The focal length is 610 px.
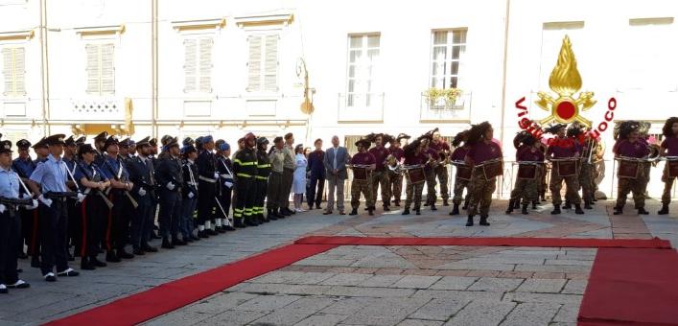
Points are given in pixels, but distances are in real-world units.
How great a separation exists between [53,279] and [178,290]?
1988 mm

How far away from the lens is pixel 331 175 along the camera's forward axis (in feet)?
45.9

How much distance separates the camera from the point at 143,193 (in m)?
9.59

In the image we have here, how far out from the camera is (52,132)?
23219 mm

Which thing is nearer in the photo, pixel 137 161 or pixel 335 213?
pixel 137 161

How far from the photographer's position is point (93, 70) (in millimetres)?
22547

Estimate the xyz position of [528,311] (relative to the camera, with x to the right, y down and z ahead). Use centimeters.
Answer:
(179, 140, 576)

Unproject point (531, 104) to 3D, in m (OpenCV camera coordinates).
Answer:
(5.49, -1.65, 17.44)

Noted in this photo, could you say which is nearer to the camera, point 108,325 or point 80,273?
point 108,325

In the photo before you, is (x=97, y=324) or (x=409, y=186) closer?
(x=97, y=324)

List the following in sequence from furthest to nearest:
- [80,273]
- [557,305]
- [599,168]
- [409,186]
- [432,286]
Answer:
[599,168] > [409,186] > [80,273] > [432,286] > [557,305]

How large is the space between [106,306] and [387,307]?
3127mm

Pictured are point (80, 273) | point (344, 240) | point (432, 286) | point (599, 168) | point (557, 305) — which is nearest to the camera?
point (557, 305)

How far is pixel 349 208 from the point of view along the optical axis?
15312mm

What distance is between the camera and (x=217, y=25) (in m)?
20.8

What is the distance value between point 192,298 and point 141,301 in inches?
22.4

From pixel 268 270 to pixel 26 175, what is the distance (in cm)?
451

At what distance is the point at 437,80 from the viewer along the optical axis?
18.7 metres

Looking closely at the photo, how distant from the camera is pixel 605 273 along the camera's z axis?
7.03 meters

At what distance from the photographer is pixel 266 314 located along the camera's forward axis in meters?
6.20

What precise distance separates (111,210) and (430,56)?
39.0 feet

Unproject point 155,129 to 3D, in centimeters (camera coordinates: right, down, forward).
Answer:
(-655, -118, 2188)

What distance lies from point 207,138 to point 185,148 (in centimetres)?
57
